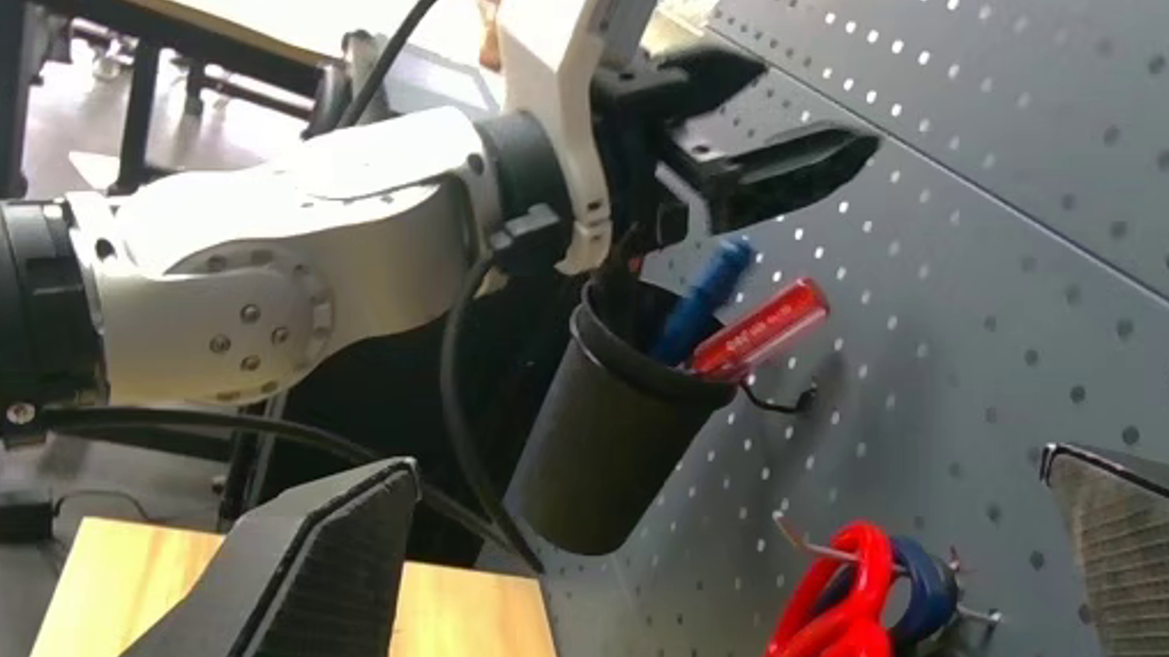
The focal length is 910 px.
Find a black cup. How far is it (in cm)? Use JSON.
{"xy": [621, 418], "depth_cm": 37.6}
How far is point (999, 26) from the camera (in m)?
0.336
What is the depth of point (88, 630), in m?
0.441
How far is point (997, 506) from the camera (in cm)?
28.7
